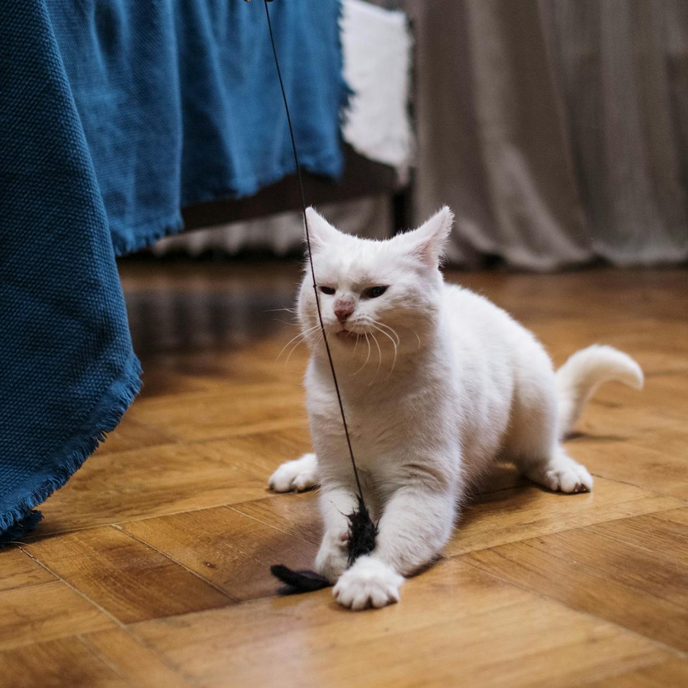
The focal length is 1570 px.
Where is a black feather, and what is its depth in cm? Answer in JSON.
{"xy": [354, 550], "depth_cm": 100.8}
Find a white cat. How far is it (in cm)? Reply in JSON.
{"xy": [422, 399], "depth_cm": 106.3}
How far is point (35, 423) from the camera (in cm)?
108.8
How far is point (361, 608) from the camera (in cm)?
96.2
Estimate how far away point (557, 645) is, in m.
0.91
